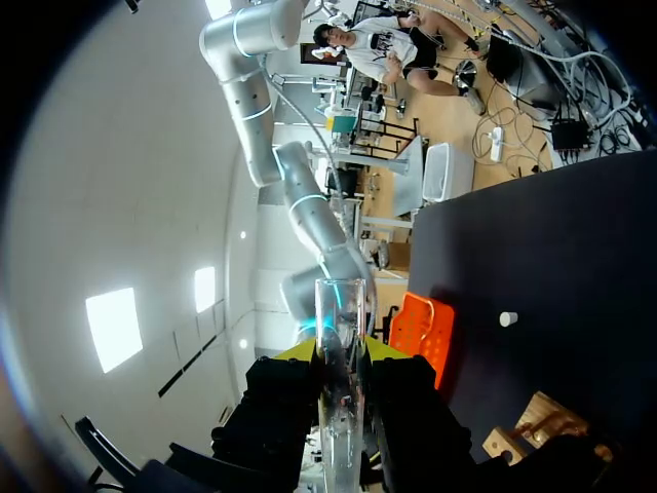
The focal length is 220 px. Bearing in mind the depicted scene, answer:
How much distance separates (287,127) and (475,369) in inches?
247.13

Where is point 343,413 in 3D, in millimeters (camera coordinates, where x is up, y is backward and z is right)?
(-84, -96, 2)

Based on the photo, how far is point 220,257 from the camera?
3.330 meters

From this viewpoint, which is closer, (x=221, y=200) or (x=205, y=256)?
(x=205, y=256)

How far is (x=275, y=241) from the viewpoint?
5.136m

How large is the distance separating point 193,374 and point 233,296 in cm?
183.5

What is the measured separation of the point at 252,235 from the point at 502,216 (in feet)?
16.924

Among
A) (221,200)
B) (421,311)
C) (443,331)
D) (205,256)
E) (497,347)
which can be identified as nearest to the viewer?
(497,347)

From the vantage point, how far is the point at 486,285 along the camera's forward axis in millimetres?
322

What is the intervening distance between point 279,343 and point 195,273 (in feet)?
11.497

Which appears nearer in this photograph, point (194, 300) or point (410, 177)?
point (410, 177)

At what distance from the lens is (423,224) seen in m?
0.583

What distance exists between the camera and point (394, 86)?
2.748 meters

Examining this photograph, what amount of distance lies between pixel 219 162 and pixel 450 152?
3.209 m

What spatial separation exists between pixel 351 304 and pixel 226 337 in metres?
4.209

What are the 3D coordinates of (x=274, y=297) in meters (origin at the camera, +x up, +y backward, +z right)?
(-0.993, -5.173, -1.597)

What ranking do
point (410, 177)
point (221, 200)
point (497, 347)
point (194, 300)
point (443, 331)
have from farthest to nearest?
point (221, 200), point (194, 300), point (410, 177), point (443, 331), point (497, 347)

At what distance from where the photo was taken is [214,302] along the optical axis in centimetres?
305.0

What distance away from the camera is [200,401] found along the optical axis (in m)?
2.126

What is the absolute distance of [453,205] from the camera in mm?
438

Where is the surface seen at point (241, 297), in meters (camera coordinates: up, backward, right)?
(-0.850, -4.244, -2.063)

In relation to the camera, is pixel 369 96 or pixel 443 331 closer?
pixel 443 331

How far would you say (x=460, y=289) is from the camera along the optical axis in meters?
0.398
